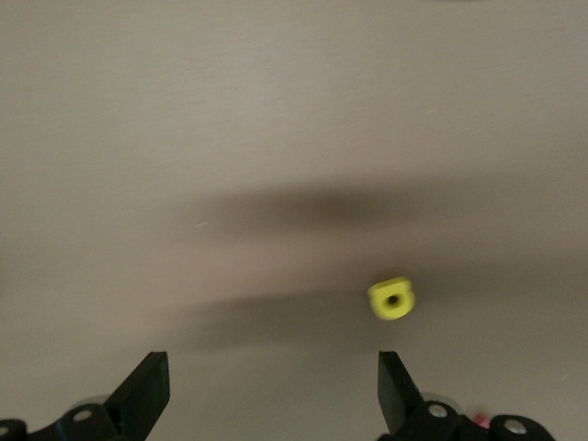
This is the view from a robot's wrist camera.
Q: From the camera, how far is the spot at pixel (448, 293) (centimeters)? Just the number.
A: 24.3
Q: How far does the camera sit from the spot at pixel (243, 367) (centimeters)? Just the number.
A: 24.8
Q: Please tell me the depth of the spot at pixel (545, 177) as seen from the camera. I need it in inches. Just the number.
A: 9.0
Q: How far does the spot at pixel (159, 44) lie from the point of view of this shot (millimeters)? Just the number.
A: 202
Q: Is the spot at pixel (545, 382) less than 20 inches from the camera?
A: yep
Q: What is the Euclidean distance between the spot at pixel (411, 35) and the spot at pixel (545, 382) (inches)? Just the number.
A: 10.4
